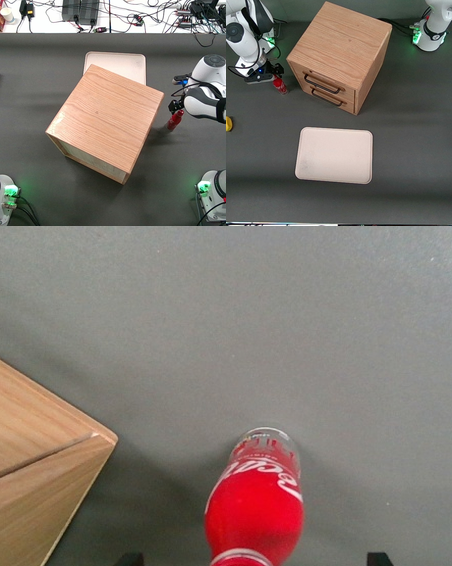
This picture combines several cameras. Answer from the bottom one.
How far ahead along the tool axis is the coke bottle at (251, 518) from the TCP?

Still 3.1 cm.

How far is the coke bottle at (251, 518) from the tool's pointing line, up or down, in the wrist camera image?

Go 0.6 cm up.

